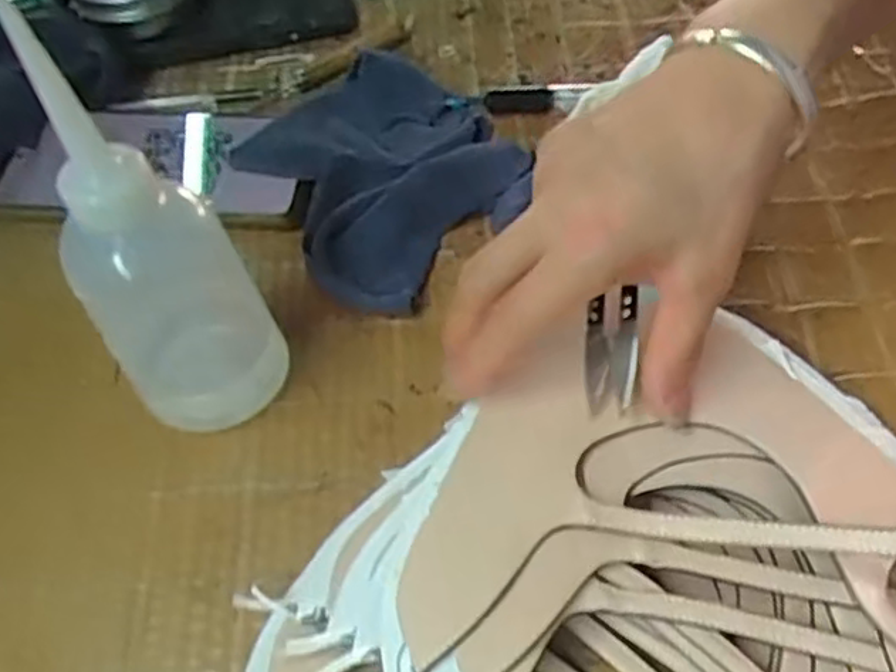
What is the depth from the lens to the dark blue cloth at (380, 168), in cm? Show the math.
Edge pixels: (325, 292), (523, 147)
Physical size across the view ≈ 12.3 cm
Size in pixels = √((523 − 325)² + (292 − 147)²) = 245 px
Focal length ≈ 840 px
Depth = focal length × physical size / size in pixels = 840 × 12.3 / 245 = 42.2 cm
